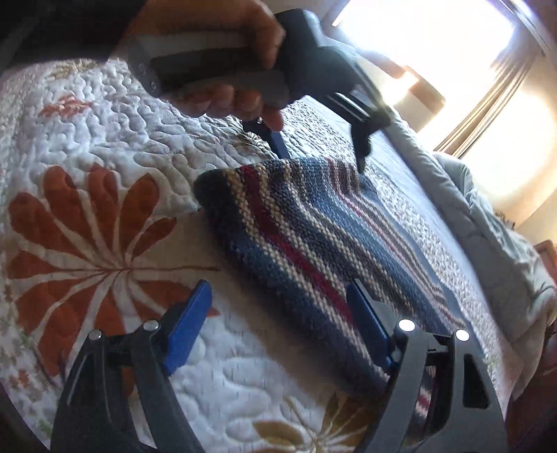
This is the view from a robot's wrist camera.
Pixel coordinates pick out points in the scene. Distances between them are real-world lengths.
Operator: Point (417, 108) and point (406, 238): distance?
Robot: Around 1727 millimetres.
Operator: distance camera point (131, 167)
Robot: Around 138 millimetres.
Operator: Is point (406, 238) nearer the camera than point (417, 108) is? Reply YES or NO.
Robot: YES.
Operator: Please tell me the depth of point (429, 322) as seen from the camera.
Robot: Around 149 millimetres.
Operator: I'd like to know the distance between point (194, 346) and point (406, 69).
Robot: Around 2095 millimetres.
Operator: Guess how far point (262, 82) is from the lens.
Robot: Around 120 millimetres.
